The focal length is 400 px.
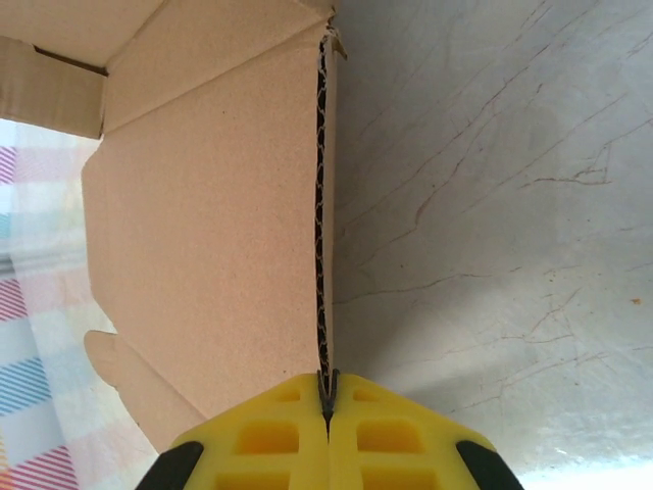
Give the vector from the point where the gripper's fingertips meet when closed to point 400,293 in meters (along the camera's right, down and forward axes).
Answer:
(0.029, -0.017, 0.061)

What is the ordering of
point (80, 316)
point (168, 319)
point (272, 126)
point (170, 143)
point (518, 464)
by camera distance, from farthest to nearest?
point (80, 316)
point (168, 319)
point (170, 143)
point (272, 126)
point (518, 464)

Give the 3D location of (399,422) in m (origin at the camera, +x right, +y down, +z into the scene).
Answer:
(0.013, 0.030, 0.069)

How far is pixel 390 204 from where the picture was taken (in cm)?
15.1

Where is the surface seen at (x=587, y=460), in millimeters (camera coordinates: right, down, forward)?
(77, 62, 115)

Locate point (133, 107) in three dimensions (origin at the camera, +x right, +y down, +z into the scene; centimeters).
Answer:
(-12.3, -9.1, 26.0)

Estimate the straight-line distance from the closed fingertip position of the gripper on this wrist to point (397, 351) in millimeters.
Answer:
71

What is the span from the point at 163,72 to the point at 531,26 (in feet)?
0.613

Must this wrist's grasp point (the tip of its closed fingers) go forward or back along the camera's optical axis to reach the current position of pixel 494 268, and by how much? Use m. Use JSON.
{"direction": "forward", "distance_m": 0.034}

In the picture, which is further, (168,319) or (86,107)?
(86,107)

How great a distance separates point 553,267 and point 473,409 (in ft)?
0.188

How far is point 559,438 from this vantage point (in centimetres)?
11.9

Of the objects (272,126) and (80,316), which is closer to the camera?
(272,126)

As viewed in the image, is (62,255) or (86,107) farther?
(62,255)

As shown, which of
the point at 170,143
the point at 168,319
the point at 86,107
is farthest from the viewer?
the point at 86,107

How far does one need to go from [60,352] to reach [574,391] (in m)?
0.676

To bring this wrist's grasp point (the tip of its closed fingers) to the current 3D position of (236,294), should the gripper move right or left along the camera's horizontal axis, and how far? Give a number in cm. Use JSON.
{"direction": "left", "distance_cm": 4.2}

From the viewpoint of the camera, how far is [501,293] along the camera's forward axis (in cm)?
12.6

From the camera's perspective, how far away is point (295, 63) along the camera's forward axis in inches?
5.61

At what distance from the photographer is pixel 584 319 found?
110mm

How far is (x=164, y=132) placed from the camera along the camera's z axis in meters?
0.231

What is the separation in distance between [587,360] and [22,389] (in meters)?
0.907

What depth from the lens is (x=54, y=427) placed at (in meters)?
0.726

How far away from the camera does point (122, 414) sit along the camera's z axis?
0.425 m

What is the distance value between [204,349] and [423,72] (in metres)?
0.177

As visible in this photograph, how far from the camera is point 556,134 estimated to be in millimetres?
109

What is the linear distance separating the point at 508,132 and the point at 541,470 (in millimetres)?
105
